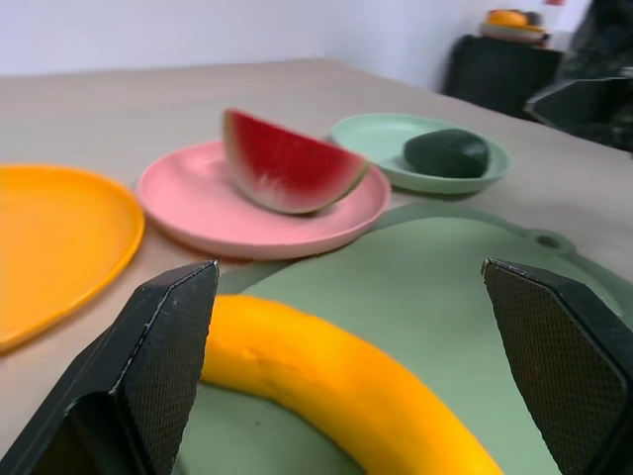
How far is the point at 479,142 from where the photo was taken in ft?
1.231

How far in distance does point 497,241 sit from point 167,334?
293mm

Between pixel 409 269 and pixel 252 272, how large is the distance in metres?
0.106

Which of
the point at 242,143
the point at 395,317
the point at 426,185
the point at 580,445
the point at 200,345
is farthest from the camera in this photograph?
the point at 426,185

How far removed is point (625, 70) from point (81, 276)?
33.2cm

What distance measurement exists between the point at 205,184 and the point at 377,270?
0.170 m

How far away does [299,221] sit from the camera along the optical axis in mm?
306

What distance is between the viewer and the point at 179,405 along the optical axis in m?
0.075

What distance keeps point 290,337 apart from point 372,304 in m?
0.083

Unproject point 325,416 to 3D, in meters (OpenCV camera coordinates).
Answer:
(0.003, 0.068, 0.149)

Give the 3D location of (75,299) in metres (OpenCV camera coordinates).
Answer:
(-0.125, 0.031, 0.200)

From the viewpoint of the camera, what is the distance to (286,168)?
30.6cm

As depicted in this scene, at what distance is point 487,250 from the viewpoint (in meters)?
0.295

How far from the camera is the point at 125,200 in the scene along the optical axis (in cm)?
27.7

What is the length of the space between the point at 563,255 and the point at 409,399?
227 mm

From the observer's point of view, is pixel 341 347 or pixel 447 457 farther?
pixel 341 347

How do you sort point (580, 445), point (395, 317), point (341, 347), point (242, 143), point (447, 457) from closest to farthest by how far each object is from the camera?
point (580, 445)
point (447, 457)
point (341, 347)
point (395, 317)
point (242, 143)

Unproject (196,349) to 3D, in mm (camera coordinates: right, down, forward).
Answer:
(-26, 24, 85)

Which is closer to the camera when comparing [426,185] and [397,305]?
[397,305]

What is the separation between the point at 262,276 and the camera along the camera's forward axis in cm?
24.6

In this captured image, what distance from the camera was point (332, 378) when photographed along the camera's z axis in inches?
5.94

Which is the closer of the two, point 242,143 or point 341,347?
point 341,347

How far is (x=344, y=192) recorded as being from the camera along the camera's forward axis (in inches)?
11.45
